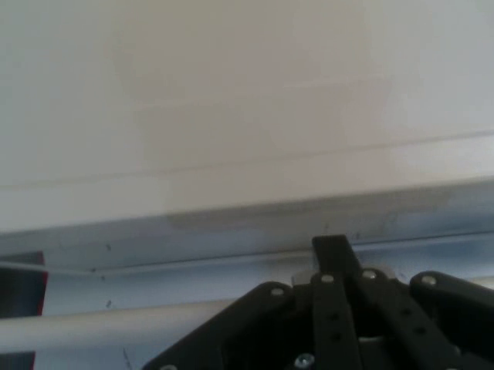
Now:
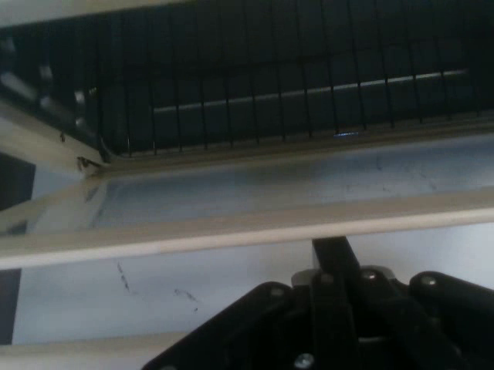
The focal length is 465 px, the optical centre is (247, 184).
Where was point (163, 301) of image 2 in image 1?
out of view
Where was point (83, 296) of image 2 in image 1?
out of view
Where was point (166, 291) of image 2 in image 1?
out of view
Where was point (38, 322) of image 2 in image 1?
out of view
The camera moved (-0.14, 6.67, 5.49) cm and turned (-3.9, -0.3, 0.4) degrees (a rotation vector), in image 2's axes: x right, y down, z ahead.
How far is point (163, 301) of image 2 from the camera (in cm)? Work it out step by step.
Match in image 1: out of view, so can't triangulate
Depth: about 43.9 cm
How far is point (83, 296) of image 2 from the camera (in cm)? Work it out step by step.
Match in image 1: out of view, so can't triangulate
Depth: about 44.8 cm
